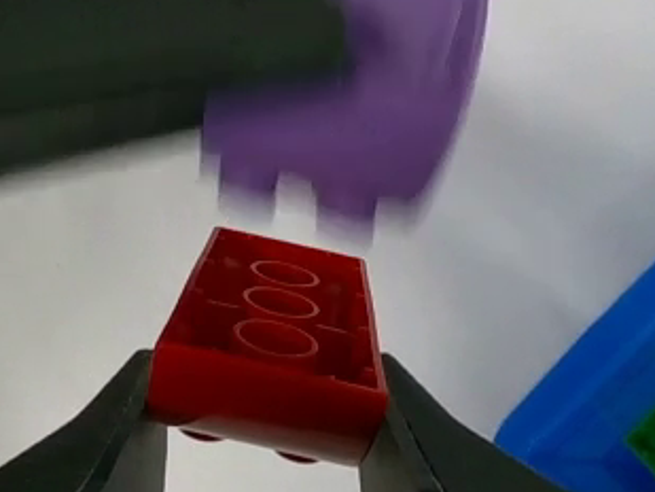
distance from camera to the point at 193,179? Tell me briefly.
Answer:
It's 43.6 cm away.
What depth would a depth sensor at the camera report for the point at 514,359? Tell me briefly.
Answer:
About 31.5 cm.
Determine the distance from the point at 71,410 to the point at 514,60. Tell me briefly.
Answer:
approx 29.3 cm
